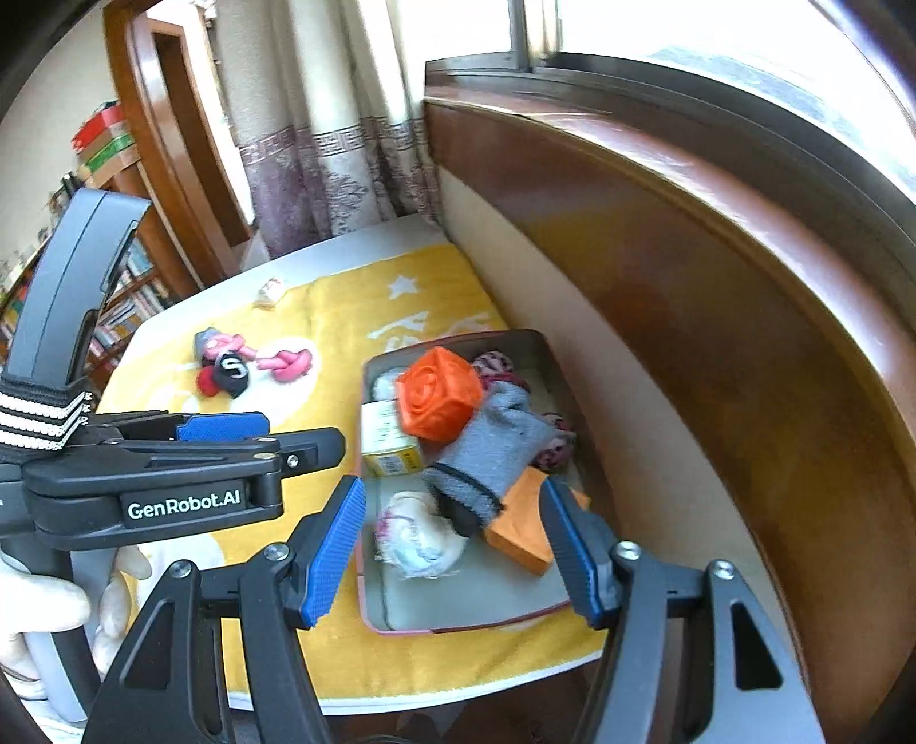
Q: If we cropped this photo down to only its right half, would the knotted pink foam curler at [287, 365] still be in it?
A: No
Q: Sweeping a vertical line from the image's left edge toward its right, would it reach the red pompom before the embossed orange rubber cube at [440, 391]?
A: Yes
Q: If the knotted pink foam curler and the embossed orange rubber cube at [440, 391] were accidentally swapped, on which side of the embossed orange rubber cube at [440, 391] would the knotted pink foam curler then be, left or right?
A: Right
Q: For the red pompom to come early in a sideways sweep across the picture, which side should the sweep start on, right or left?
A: Left
